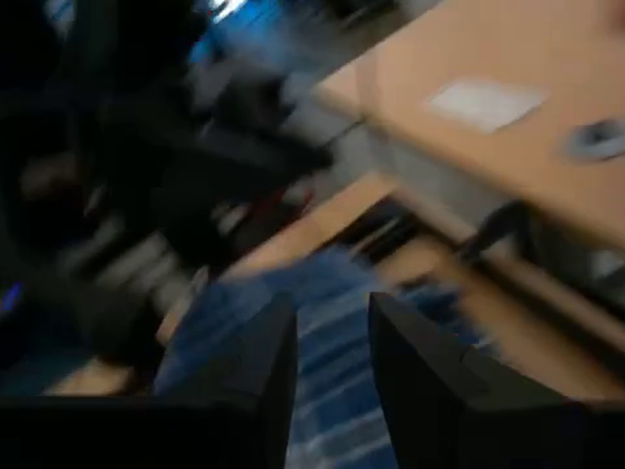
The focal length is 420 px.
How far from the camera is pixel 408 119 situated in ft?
2.288

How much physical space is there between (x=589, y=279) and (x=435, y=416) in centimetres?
40.2

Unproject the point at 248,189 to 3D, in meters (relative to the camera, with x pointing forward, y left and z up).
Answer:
(0.185, 0.029, 0.020)

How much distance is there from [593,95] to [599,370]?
0.368 metres

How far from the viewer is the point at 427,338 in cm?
7.9

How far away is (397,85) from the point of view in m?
0.809

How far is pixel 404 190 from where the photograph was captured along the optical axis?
0.599m

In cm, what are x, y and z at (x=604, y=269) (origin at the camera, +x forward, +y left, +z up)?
(38.4, -25.9, -3.1)

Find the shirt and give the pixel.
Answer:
(319, 280)

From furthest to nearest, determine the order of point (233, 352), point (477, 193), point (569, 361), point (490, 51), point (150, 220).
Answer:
point (490, 51) → point (477, 193) → point (569, 361) → point (150, 220) → point (233, 352)

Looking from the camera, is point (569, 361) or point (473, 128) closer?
point (569, 361)

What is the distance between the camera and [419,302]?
40.5 cm

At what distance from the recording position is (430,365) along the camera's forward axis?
0.069 metres

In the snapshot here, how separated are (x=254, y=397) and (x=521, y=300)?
0.418 m

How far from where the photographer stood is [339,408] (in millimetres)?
305

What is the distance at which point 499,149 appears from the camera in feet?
1.785

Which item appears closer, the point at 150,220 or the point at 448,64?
the point at 150,220

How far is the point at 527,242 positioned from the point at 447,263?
3.34 inches
